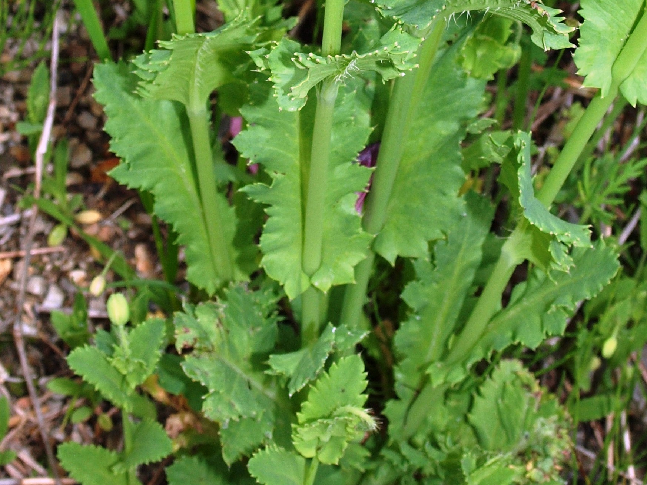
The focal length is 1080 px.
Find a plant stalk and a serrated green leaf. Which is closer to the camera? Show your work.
Plant stalk: at (389, 163), depth: about 57.0 cm
Serrated green leaf: at (158, 164), depth: about 62.9 cm
Comparison: 57.0 < 62.9
Closer to the camera: plant stalk
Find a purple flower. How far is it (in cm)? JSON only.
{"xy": [369, 162], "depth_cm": 61.5}
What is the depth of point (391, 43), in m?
0.476
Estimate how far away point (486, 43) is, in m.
0.608
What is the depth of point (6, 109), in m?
0.831
